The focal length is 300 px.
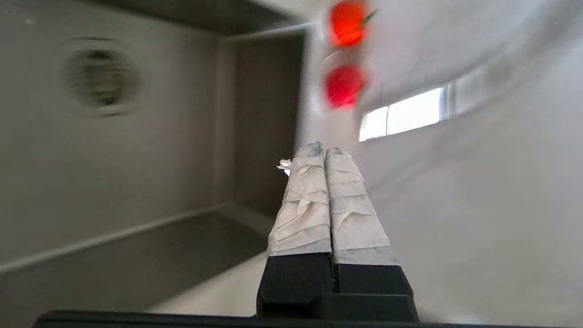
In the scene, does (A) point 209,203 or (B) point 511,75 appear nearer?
(B) point 511,75

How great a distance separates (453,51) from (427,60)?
0.042 metres

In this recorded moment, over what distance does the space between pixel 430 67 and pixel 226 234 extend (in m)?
0.490

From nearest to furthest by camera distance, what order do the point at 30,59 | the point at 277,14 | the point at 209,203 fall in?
the point at 30,59, the point at 277,14, the point at 209,203

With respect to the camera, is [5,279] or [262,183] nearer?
[5,279]

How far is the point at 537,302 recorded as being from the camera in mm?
482

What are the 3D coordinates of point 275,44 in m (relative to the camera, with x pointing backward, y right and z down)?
(-0.587, -0.035, -0.245)

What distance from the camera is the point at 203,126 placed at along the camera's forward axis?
0.654 m

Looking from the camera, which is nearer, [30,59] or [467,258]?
[30,59]

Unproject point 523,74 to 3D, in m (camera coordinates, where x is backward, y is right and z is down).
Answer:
(-0.455, 0.356, -0.145)

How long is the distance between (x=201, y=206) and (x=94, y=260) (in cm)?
23.6

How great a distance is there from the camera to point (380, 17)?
554 millimetres

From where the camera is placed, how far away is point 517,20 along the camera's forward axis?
1.479ft

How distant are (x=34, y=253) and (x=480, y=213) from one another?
707 mm

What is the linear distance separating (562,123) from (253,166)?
541 mm

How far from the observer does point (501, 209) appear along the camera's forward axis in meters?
0.495

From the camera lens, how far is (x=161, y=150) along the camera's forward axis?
577mm

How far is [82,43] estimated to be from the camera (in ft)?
1.432

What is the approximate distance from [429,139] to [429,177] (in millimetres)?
71

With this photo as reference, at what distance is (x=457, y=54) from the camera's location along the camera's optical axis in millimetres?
496

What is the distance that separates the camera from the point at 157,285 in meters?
0.432

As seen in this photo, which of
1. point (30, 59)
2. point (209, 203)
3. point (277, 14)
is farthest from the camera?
point (209, 203)

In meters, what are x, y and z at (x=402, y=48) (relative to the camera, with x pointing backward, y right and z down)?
(-0.541, 0.201, -0.219)
